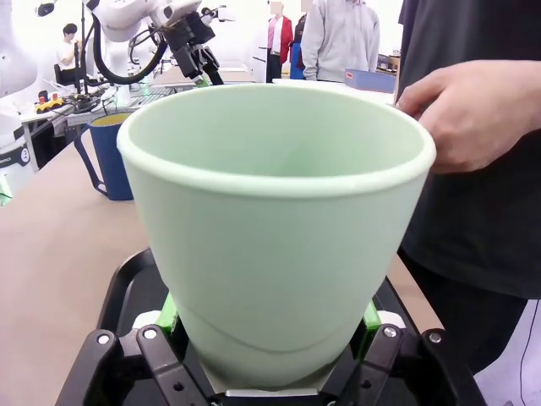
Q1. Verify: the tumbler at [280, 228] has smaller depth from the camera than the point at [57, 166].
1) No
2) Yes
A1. 2

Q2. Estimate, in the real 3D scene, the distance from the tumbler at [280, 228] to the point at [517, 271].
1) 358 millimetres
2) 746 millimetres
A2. 1

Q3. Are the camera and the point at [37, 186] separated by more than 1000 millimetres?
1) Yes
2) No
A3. 2

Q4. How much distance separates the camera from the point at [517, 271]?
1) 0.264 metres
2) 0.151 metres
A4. 1

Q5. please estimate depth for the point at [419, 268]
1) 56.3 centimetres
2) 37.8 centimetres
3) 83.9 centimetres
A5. 2

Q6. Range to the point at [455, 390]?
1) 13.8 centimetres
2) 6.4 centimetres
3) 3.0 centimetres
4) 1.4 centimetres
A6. 2

